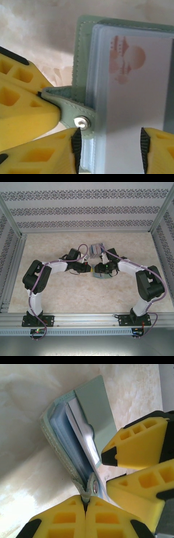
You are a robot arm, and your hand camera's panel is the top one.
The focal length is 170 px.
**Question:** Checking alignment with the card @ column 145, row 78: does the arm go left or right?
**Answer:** Right.

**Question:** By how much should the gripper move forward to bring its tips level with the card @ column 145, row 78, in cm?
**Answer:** 1.5 centimeters.

